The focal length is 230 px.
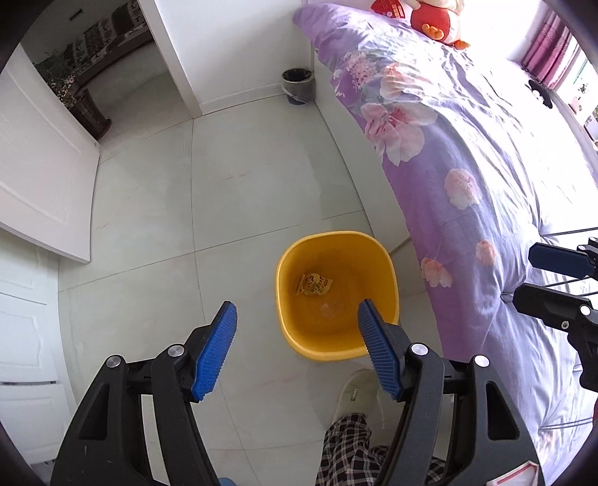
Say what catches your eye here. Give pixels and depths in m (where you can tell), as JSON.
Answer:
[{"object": "small dark bin", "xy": [298, 85], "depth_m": 0.879}, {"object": "purple floral cover", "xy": [486, 179], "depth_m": 0.310}, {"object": "yellow snack wrapper", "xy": [312, 285], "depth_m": 0.589}, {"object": "yellow bin", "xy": [299, 337]}, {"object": "faint clear scrap", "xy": [329, 309]}]

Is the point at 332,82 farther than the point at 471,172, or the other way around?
the point at 332,82

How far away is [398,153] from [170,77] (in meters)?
1.865

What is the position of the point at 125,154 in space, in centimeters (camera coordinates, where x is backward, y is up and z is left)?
(-100.7, 55.0, 103.4)

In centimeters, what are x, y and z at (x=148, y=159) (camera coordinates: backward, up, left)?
(-97.5, 46.8, 80.5)

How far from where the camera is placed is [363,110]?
466mm

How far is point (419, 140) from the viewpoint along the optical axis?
0.372m

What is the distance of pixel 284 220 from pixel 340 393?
0.651m

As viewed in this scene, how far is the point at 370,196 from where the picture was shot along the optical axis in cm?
74.3

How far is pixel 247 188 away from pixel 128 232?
60.6cm

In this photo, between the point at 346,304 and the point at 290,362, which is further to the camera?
the point at 290,362

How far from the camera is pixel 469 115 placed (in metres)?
0.369

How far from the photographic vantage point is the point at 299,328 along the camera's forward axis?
51.7 centimetres

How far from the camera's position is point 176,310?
75.1 cm

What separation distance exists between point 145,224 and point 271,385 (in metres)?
0.840

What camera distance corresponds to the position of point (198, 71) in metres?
0.784

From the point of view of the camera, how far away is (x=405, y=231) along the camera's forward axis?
575 millimetres

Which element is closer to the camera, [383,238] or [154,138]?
[383,238]
